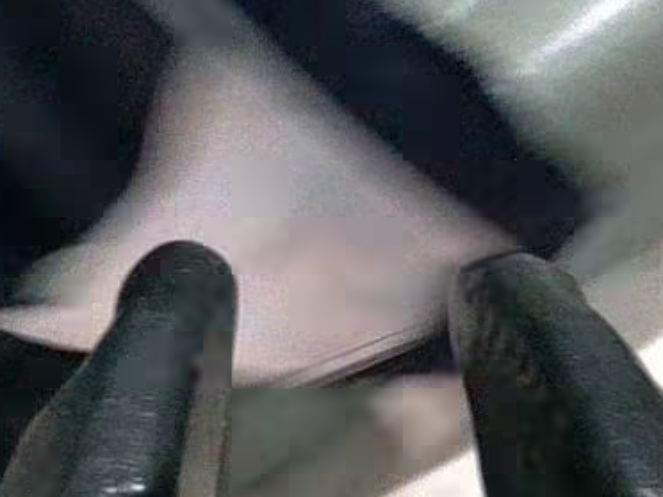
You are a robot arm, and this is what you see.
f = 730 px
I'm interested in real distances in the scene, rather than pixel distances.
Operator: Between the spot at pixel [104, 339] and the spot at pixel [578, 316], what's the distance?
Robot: Best guess: 49 mm.
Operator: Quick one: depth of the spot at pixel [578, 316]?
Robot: The spot at pixel [578, 316] sits about 76 mm away.
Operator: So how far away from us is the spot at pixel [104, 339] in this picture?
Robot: Around 72 mm.
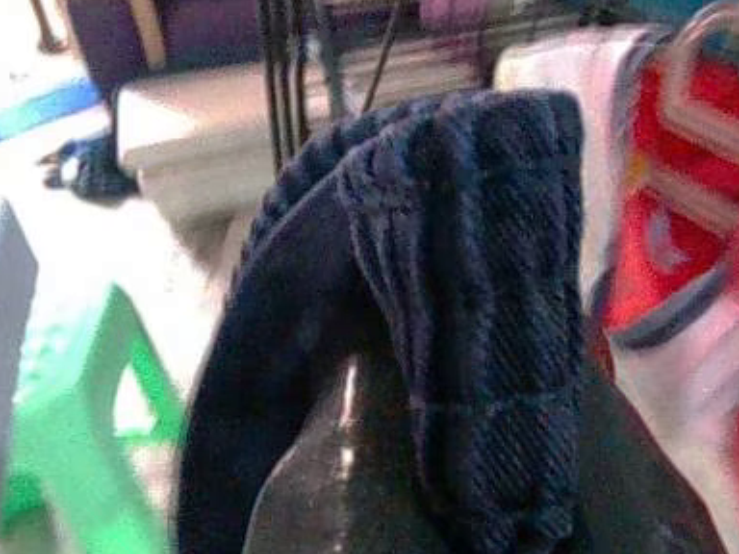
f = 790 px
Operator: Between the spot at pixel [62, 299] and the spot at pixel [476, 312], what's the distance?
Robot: Best guess: 819 mm.
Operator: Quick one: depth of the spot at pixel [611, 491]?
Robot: The spot at pixel [611, 491] sits about 61 mm away.
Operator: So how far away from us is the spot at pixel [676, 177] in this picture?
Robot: Around 377 mm.
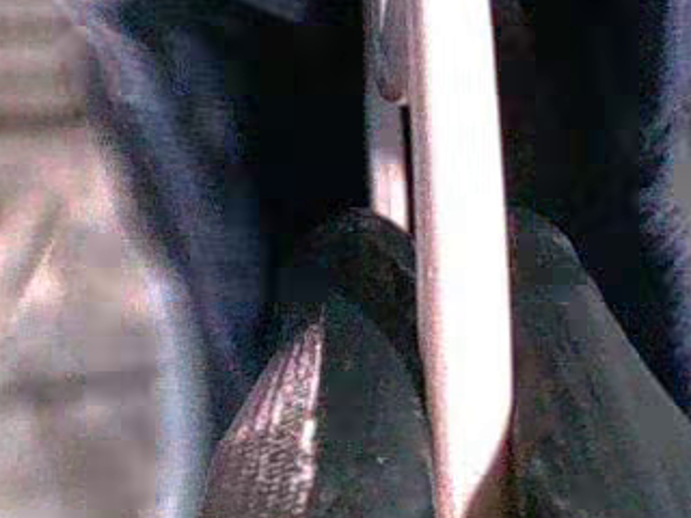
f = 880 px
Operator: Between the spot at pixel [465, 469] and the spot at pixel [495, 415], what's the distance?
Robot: Best guess: 4 mm.
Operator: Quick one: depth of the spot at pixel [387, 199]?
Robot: The spot at pixel [387, 199] sits about 94 mm away.
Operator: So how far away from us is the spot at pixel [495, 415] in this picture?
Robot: Around 64 mm.
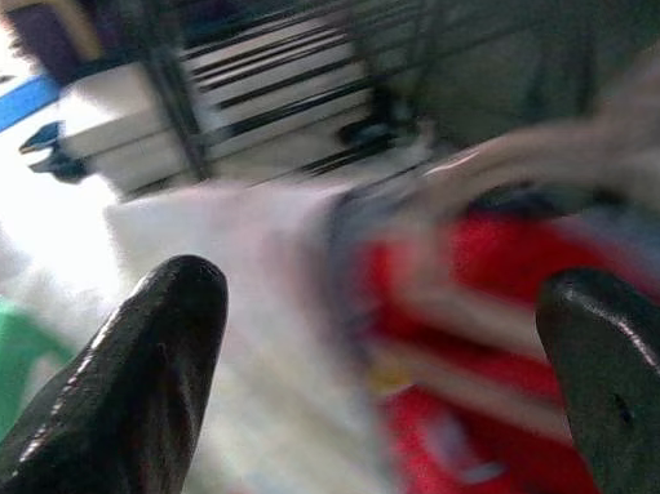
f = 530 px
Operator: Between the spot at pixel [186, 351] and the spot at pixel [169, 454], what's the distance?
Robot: Best guess: 14 mm.
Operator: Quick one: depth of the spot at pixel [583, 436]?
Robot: The spot at pixel [583, 436] sits about 83 mm away.
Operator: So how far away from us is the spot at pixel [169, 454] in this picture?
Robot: Around 72 mm.
